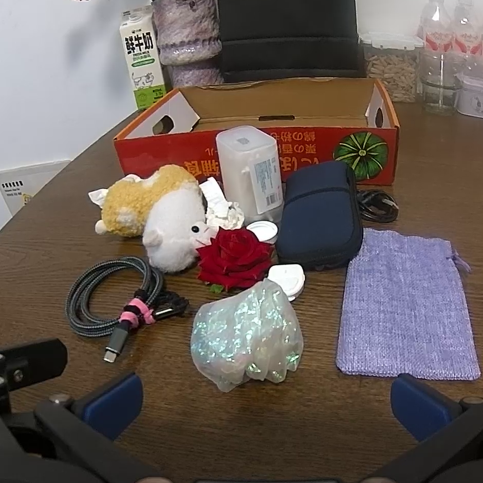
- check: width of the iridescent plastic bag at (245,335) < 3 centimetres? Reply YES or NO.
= NO
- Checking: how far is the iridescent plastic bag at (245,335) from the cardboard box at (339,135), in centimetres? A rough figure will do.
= 26
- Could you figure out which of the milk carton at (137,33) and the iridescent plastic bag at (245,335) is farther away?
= milk carton
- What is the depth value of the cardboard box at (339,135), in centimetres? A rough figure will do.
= 37
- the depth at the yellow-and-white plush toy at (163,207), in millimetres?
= 326
